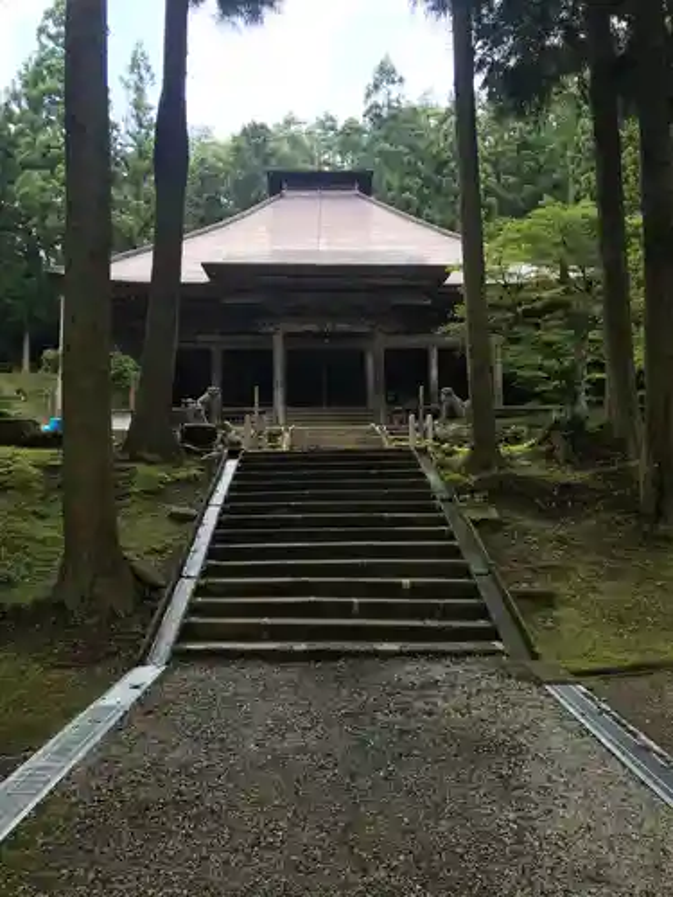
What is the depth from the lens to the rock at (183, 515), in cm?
881.2
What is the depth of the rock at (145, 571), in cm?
693.8
